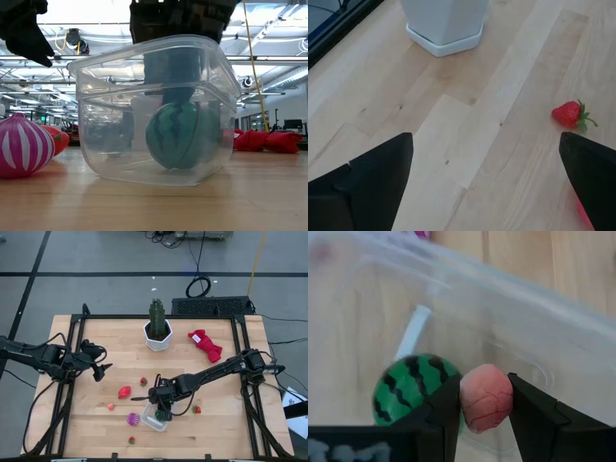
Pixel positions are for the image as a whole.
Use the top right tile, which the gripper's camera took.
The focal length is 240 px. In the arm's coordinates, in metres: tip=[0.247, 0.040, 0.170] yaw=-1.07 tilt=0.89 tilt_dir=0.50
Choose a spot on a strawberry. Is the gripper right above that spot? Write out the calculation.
Strawberry: pixel (572, 114)
Spot straight below the gripper: (475, 205)
Offset right in the picture: about 0.121 m
Offset up in the picture: about 0.101 m
Picture right, in the arm's axes = (cos(yaw), sin(yaw)) = (cos(-1.07), sin(-1.07)) = (0.480, -0.877)
Picture up, in the arm's axes = (-sin(yaw), cos(yaw)) = (0.877, 0.480)
Move = offset right * picture right + offset up * picture up = 0.121 * (0.480, -0.877) + 0.101 * (0.877, 0.480) = (0.147, -0.058) m
New position = tip + move = (0.247, 0.040) + (0.147, -0.058) = (0.394, -0.018) m
Length of the move = sqrt(0.147^2 + (-0.058)^2) = 0.158 m
Lined up (within 0.02 m)? 0.158 >= 0.02, so no
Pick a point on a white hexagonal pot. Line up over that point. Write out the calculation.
White hexagonal pot: pixel (445, 9)
Spot straight below the gripper: (475, 205)
Offset right in the picture: about -0.036 m
Offset up in the picture: about 0.211 m
Picture right, in the arm's axes = (cos(yaw), sin(yaw)) = (cos(-1.07), sin(-1.07)) = (0.480, -0.877)
Picture up, in the arm's axes = (-sin(yaw), cos(yaw)) = (0.877, 0.480)
Move = offset right * picture right + offset up * picture up = -0.036 * (0.480, -0.877) + 0.211 * (0.877, 0.480) = (0.168, 0.133) m
New position = tip + move = (0.247, 0.040) + (0.168, 0.133) = (0.415, 0.173) m
Length of the move = sqrt(0.168^2 + 0.133^2) = 0.214 m
Lined up to begin with (within 0.02 m)? 0.214 >= 0.02, so no
